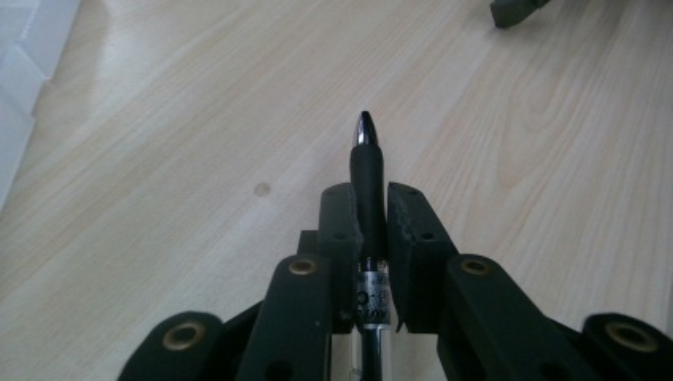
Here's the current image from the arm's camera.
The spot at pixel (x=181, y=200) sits 0.129 m from the camera.
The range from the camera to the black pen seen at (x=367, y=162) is 0.116 m.
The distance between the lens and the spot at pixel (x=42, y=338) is 0.104 m.
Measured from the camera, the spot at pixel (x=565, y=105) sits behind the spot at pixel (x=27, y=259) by 0.061 m.
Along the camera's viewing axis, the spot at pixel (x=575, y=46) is 0.198 m out.
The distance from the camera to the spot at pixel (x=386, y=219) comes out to 0.100 m.
